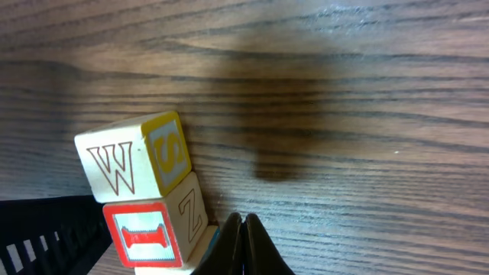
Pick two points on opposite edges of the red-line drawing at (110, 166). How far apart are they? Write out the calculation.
Real size ≈ 1.8 cm
Endpoints: (109, 144), (113, 190)
Size in pixels = √((113 − 109)² + (190 − 144)²) = 46 px
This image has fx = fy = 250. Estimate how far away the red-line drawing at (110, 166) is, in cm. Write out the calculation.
Depth = focal length × real size / size in pixels = 250 × 1.8 / 46 = 9.8 cm
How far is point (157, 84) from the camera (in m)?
0.11
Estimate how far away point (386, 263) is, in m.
0.11
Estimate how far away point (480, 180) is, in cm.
9.5
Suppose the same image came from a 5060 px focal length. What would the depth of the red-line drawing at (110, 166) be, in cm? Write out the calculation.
Depth = focal length × real size / size in pixels = 5060 × 1.8 / 46 = 198.0 cm
